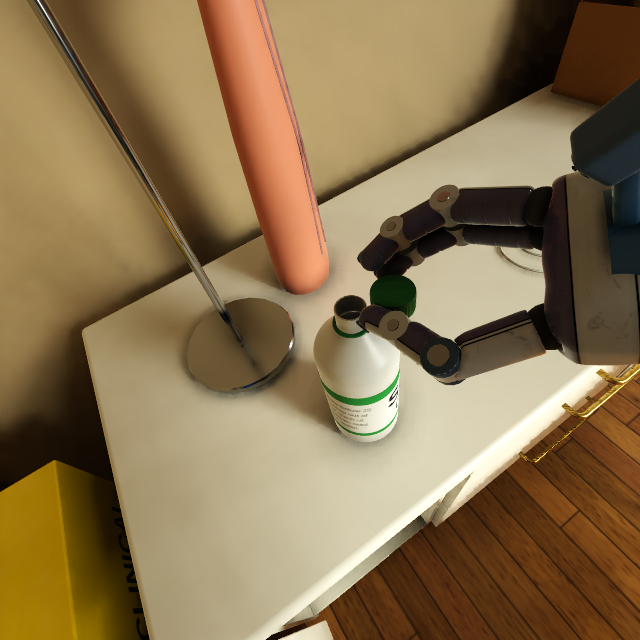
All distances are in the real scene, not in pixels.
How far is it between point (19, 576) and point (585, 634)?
110.9cm

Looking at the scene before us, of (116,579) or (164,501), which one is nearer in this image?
(164,501)

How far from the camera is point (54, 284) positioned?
586mm

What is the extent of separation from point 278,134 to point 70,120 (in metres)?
0.316

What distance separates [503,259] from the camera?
507 mm

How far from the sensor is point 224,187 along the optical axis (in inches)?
25.09

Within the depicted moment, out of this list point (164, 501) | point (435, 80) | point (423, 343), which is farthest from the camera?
point (435, 80)

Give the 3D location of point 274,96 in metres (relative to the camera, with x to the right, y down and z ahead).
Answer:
(-0.043, -0.210, 0.336)

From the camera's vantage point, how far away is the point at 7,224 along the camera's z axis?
502 mm

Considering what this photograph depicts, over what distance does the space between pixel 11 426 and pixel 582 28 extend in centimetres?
133.5

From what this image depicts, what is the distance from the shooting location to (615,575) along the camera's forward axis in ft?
2.828

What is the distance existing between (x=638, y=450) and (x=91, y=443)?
146.1 cm

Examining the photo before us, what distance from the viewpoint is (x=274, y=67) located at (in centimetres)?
32.6

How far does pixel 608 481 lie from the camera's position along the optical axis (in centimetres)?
97.9

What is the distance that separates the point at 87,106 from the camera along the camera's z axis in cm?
46.8

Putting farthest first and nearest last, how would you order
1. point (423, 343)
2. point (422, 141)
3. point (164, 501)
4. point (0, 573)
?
point (422, 141), point (0, 573), point (164, 501), point (423, 343)

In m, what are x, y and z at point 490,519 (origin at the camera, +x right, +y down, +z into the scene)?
(0.462, 0.541, 0.969)

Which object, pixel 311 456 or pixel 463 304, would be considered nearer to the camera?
pixel 311 456

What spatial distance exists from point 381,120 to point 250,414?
2.077 feet

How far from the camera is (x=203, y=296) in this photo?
0.558 metres

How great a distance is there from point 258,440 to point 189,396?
115 millimetres

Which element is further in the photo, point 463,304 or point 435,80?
point 435,80

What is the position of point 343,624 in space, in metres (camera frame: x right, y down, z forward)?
(0.058, 0.755, 0.887)
